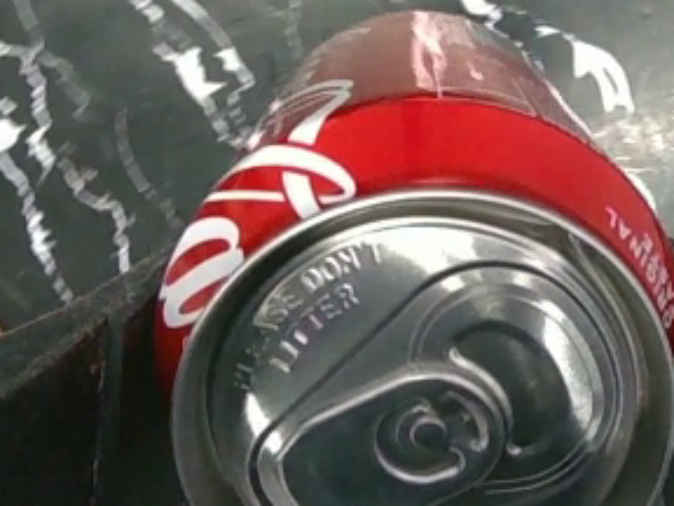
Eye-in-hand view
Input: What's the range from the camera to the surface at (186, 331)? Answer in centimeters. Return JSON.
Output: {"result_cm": 11}
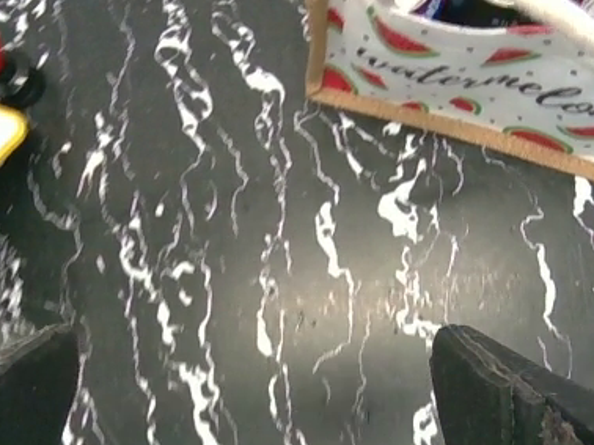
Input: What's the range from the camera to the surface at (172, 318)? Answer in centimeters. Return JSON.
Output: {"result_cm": 44}
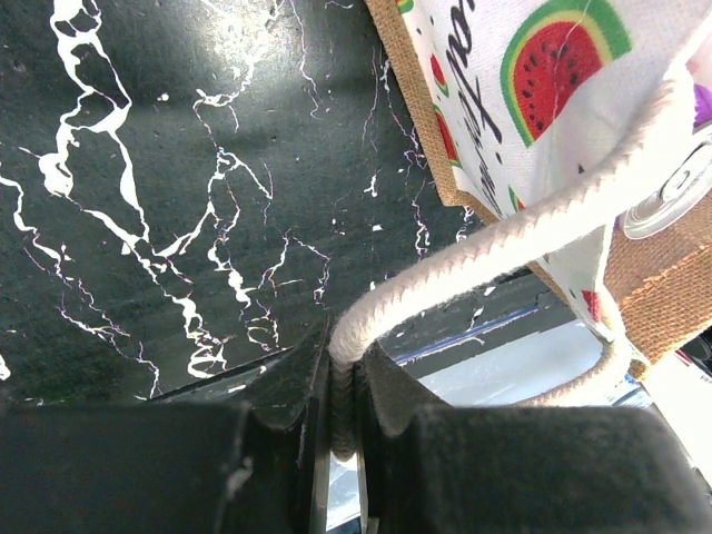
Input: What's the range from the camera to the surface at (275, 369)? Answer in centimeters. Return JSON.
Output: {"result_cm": 10}
